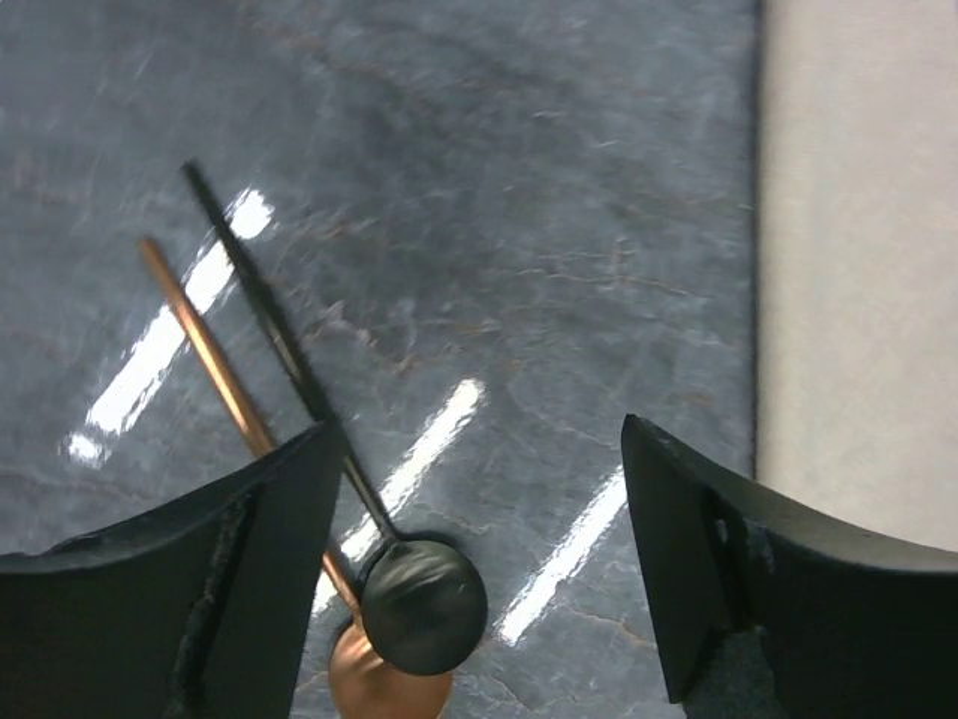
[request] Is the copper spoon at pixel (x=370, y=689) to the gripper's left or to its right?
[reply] I'm going with left.
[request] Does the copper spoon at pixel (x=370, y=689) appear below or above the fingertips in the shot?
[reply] The copper spoon at pixel (x=370, y=689) appears below the fingertips in the shot.
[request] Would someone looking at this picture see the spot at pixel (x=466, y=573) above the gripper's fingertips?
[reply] No.
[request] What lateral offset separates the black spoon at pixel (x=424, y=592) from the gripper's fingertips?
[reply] Probably 0.023 metres left.
